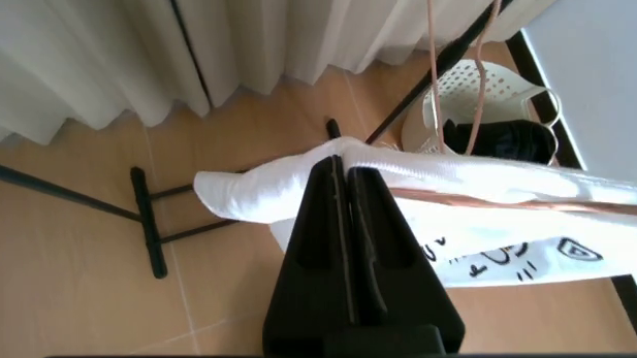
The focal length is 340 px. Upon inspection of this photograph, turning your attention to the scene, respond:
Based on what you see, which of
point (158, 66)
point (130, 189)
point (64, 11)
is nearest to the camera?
point (64, 11)

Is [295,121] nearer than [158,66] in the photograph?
No

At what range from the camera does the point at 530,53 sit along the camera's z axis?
5.061 ft

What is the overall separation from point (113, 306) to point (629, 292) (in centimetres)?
197.4

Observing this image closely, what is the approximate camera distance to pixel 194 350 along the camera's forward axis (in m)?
1.12

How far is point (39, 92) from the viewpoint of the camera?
96.6 centimetres

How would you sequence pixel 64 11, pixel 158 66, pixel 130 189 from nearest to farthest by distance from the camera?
pixel 64 11 → pixel 158 66 → pixel 130 189

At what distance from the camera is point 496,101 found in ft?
4.25

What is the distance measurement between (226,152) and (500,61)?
1348 millimetres

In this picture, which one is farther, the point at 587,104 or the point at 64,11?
the point at 587,104

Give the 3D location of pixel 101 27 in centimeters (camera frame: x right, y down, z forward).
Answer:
(-48.5, -34.0, 74.6)

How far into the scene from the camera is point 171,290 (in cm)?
116.7

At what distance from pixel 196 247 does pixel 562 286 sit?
4.799ft

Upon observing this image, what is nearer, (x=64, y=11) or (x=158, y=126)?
(x=64, y=11)

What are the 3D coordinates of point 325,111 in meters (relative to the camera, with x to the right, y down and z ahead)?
(0.031, -0.279, 1.401)

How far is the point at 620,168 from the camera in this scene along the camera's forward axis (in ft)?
4.23

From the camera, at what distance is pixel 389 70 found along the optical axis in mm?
1501

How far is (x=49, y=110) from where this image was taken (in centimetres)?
106.4

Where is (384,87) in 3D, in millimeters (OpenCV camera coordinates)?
(290, -403, 1473)

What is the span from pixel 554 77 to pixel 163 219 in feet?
5.66

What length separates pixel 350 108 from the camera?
4.662ft

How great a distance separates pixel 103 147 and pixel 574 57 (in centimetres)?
188.6

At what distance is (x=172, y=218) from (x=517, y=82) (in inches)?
52.52
